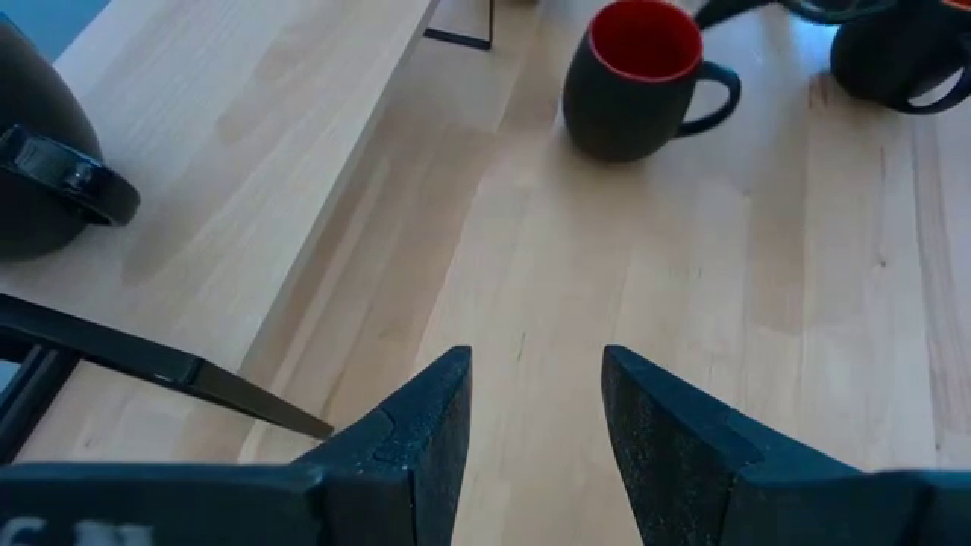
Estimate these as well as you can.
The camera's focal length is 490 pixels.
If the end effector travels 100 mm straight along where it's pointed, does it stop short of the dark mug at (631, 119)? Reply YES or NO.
YES.
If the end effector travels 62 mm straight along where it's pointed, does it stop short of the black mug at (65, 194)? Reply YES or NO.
YES.
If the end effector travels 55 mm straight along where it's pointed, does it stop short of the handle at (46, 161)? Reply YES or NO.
YES.
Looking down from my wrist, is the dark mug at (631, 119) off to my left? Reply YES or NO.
NO.
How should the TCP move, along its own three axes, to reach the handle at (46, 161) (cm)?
Left 18.4 cm, then up 3.4 cm, then forward 9.7 cm.
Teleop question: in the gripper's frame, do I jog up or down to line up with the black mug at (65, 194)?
Up.
